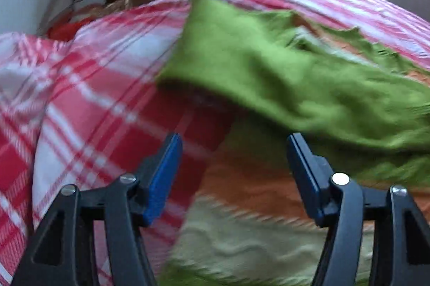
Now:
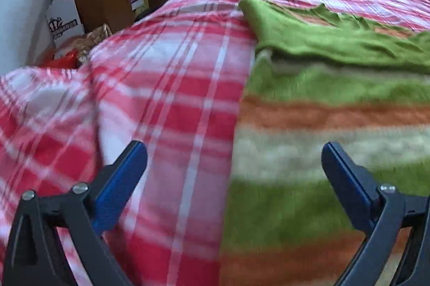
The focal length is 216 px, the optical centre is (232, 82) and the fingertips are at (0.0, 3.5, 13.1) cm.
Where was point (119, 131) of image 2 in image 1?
[60, 148]
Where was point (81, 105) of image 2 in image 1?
[36, 99]
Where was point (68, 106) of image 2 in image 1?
[26, 95]
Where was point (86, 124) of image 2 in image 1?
[32, 126]
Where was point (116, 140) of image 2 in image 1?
[53, 159]
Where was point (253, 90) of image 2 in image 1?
[237, 139]
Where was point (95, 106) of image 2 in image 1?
[45, 107]
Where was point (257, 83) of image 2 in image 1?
[245, 130]
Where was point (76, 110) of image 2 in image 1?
[30, 104]
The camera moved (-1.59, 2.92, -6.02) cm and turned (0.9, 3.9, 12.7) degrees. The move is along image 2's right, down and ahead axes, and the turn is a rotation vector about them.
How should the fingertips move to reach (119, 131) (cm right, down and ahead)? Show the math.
Same point in image 1: (60, 148)
Lens distortion: too large to triangulate
Depth ≈ 15.3 cm
Right of the camera ≈ -9.0 cm
Down from the camera ≈ 4.0 cm
From the fingertips = (right, down, depth) - fingertips = (-9.0, 4.0, 15.3) - (0.0, 3.5, 13.1) = (-9.0, 0.5, 2.2) cm
Would the fingertips close on that exact spot? no
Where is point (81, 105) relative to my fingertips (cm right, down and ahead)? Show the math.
Same point in image 1: (36, 99)
Lens distortion: too large to triangulate
Depth ≈ 17.1 cm
Right of the camera ≈ -14.6 cm
Down from the camera ≈ 2.3 cm
From the fingertips = (right, down, depth) - fingertips = (-14.6, 2.3, 17.1) - (0.0, 3.5, 13.1) = (-14.6, -1.2, 4.0) cm
Would the fingertips close on that exact spot? no
